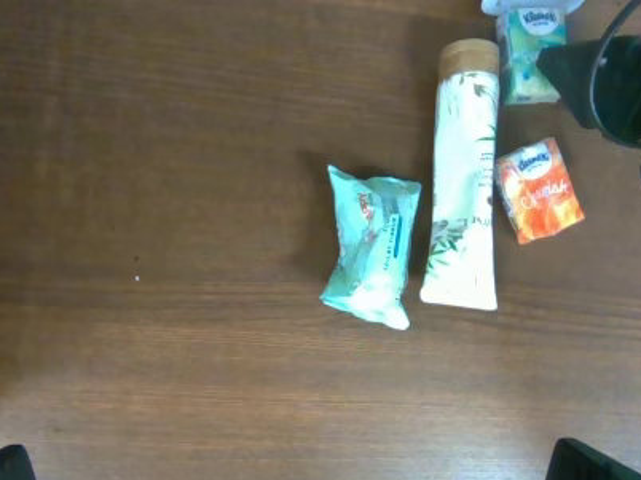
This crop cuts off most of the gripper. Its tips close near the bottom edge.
To be in line with the teal packet @ (377, 201), the fingertips should slide 2.4 inches to the right.
The tube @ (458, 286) lies roughly 13.1 inches from the fingertips.
For the fingertips to be even with the teal packet @ (377, 201), the arm must advance 12.1 inches.
